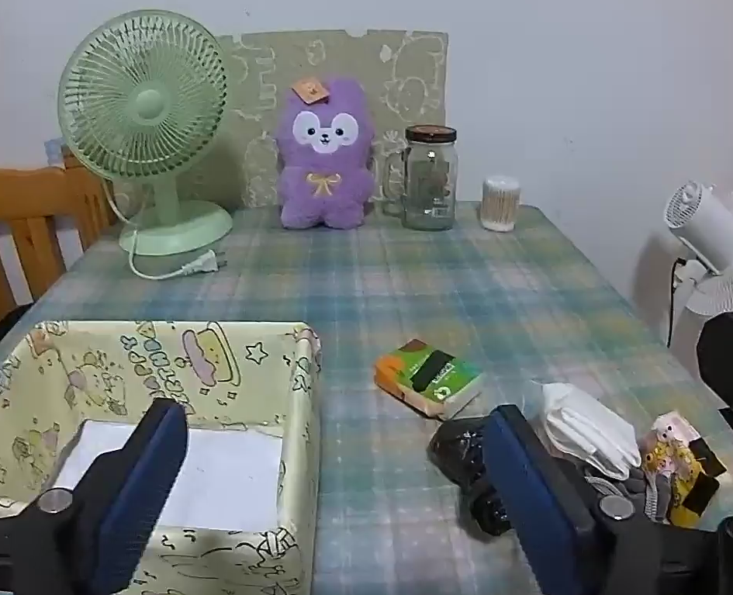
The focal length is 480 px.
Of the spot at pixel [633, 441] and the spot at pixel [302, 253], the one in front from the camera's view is the spot at pixel [633, 441].
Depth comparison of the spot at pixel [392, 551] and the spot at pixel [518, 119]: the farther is the spot at pixel [518, 119].
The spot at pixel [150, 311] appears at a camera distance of 18.7 in.
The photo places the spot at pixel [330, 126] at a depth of 24.9 in.
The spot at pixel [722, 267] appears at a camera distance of 25.6 in.
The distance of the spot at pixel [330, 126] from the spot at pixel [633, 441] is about 21.3 in.
